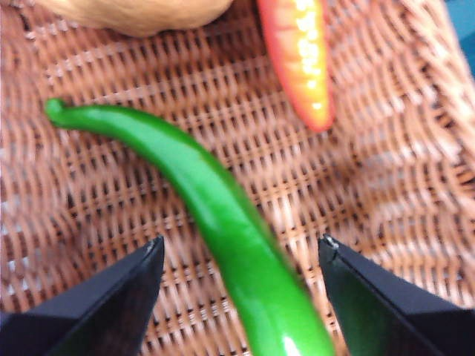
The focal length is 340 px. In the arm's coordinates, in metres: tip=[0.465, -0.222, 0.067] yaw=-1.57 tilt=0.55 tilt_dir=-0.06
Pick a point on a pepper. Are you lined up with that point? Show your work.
Pepper: at (216, 219)
Where the gripper would land: (244, 258)
Error right in the image ≈ -0.012 m
Error up in the image ≈ 0.016 m
Image right, in the arm's axes = (cos(yaw), sin(yaw)) = (cos(-1.57), sin(-1.57)) = (0.001, -1.000)
Image up, in the arm's axes = (-sin(yaw), cos(yaw)) = (1.000, 0.001)
Move = error right · image right + error up · image up = -0.012 · (0.001, -1.000) + 0.016 · (1.000, 0.001) = (0.016, 0.012) m
New position = tip + move = (0.465, -0.222) + (0.016, 0.012) = (0.481, -0.210) m
Length of the move = √(0.016² + 0.012²) = 0.02000 m
Lined up (within 0.02 m)? 0.02000 ≥ 0.02, so no
